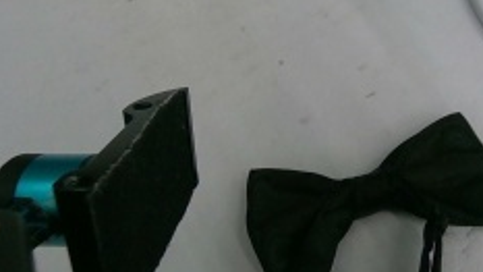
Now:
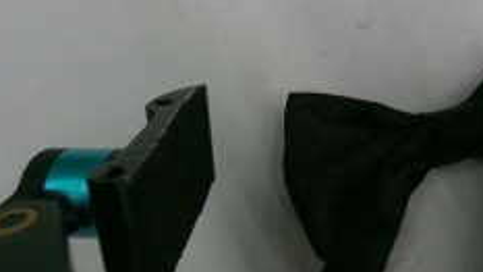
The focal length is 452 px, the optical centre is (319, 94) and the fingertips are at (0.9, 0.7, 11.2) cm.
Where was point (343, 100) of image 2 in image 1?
[289, 173]
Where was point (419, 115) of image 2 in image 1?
[344, 180]
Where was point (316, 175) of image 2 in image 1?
[270, 226]
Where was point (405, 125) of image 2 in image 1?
[333, 188]
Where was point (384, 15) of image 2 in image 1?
[319, 112]
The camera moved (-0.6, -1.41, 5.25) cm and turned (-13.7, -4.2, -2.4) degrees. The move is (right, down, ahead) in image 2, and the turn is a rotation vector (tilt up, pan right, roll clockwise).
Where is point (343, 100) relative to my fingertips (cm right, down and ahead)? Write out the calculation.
Match in image 1: (289, 173)
Lens distortion: small
Without the rotation = (289, 173) rotated by (13.7, 4.2, 2.4) degrees = (322, 63)
Disparity in y = 63 − 100 = -37 px
Pixels from centre = 63 − 94 = -31 px
Depth = (focal length × move down − pixels from centre × move ahead) ÷ disparity = (452 × (-1.41) − (-31) × 5.25) ÷ (-37) = (-637.32 − (-162.75)) ÷ (-37) = -474.57 ÷ (-37) = 12.8 cm
Right of the camera = (x − centre x) × depth ÷ focal length = (343 − 319) × 12.8 ÷ 452 = 0.7 cm
Down from the camera = (y − centre y) × depth ÷ focal length = (100 − 94) × 12.8 ÷ 452 = 0.2 cm
From the fingertips = (right, down, depth) − fingertips = (0.7, 0.2, 12.8) − (0.9, 0.7, 11.2) = (-0.2, -0.5, 1.6) cm
Between the fingers? no
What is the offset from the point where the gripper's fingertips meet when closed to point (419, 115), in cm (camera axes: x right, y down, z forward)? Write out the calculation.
Match in image 1: (344, 180)
Lens distortion: small
Without the rotation = (344, 180) rotated by (13.7, 4.2, 2.4) degrees = (376, 73)
Disparity in x = 376 − 419 = -43 px
Pixels from centre = 376 − 319 = 57 px
Depth = (focal length × move right − pixels from centre × move ahead) ÷ disparity = (452 × (-0.6) − 57 × 5.25) ÷ (-43) = (-271.2 − 299.25) ÷ (-43) = -570.45 ÷ (-43) = 13.3 cm
Right of the camera = (x − centre x) × depth ÷ focal length = (419 − 319) × 13.3 ÷ 452 = 2.9 cm
Down from the camera = (y − centre y) × depth ÷ focal length = (115 − 94) × 13.3 ÷ 452 = 0.6 cm
From the fingertips = (right, down, depth) − fingertips = (2.9, 0.6, 13.3) − (0.9, 0.7, 11.2) = (2.0, -0.1, 2.1) cm
Between the fingers? no
